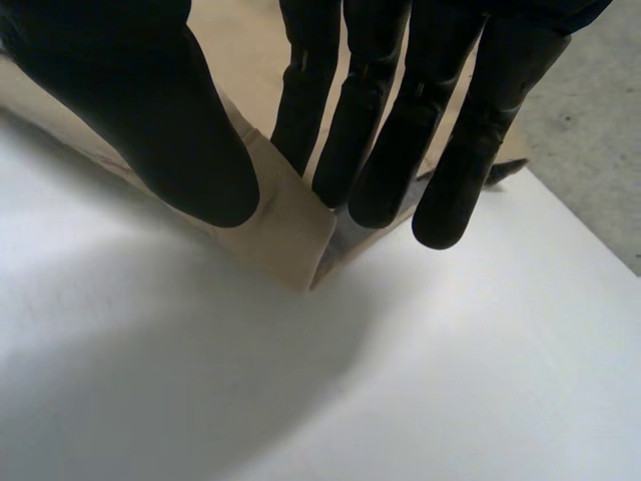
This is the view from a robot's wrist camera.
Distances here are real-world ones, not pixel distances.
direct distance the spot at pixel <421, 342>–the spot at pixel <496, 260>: 14.4cm
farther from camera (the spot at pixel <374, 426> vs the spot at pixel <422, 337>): The spot at pixel <422, 337>
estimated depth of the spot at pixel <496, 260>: 36.2cm
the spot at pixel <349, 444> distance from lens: 20.7cm
